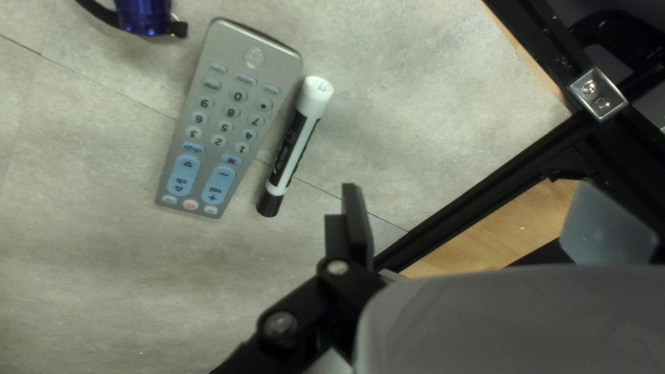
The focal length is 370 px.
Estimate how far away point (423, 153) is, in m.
0.281
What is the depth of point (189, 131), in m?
0.219
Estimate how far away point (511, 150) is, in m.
0.287
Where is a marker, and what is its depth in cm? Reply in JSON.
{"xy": [317, 90], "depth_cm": 21.6}
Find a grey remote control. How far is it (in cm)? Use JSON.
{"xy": [248, 68], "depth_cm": 18.9}
